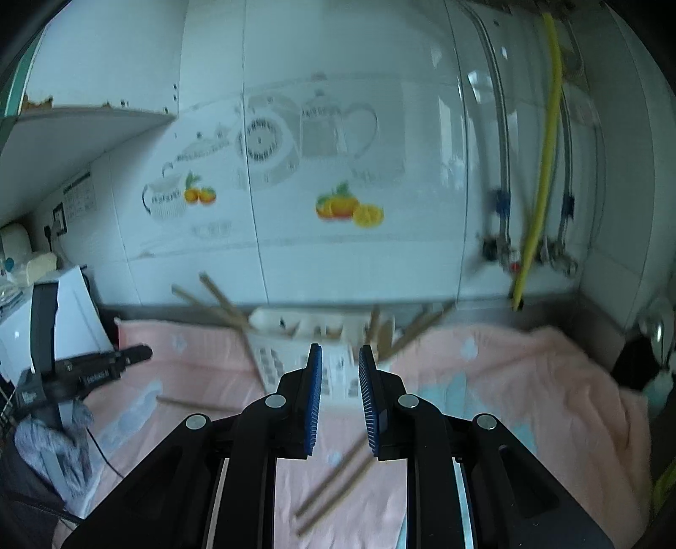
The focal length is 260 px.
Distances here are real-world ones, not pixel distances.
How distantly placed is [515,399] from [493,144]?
40.6cm

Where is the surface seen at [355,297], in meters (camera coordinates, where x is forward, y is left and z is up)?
(0.431, -0.030, -0.017)

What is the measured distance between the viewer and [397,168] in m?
0.337

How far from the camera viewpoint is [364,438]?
31.3cm

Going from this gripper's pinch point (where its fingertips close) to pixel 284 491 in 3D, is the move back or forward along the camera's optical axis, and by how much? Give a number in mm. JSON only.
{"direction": "forward", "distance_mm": 111}

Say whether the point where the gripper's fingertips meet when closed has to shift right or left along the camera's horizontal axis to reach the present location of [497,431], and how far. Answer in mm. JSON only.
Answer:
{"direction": "right", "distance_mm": 46}

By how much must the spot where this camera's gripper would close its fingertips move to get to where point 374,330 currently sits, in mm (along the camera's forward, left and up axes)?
(218, -48, -23)

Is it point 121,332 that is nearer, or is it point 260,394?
point 260,394

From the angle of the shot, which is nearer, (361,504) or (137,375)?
(361,504)

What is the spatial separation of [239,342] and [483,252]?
443 mm

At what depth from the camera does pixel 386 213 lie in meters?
0.367

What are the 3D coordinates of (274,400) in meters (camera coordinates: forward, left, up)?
(0.077, 0.020, -0.037)

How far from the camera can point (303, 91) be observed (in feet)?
0.959

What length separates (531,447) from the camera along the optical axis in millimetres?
236

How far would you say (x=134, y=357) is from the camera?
20.9 cm

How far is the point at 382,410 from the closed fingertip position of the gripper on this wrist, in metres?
0.056

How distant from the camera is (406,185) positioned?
1.138ft

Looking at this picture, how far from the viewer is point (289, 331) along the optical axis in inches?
14.65

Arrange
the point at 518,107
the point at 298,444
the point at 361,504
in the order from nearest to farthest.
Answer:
the point at 298,444 < the point at 361,504 < the point at 518,107

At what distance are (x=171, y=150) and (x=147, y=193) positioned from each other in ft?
0.318

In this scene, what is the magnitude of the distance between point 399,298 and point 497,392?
0.239 metres

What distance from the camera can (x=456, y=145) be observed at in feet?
1.023

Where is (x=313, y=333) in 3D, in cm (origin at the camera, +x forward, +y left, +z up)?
(36.5, 3.4, -6.6)

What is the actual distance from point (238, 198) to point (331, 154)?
0.156m

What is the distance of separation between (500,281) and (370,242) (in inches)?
9.85

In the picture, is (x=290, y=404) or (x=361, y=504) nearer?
(x=290, y=404)

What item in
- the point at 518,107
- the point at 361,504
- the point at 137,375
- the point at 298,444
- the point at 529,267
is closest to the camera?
the point at 298,444
